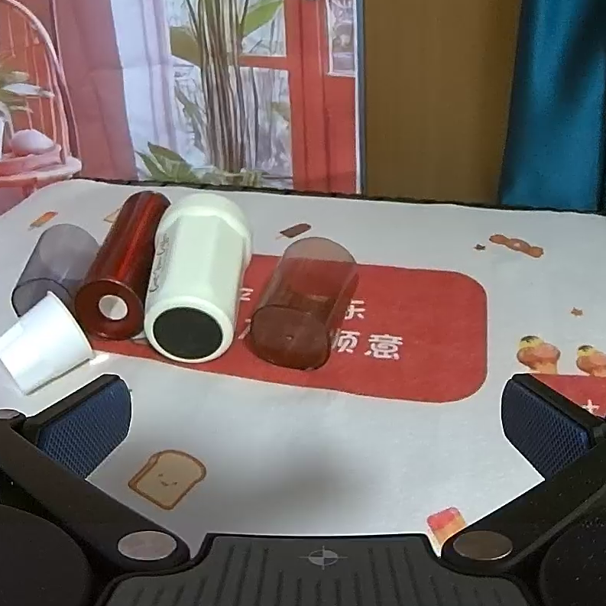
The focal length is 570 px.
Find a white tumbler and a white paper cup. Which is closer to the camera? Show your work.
White tumbler: at (205, 243), depth ≈ 45.5 cm
White paper cup: at (43, 346), depth ≈ 39.5 cm
Depths: 39.5 < 45.5
Answer: white paper cup
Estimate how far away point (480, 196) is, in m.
0.726
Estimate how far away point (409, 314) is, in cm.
48.5
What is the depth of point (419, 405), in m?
0.392
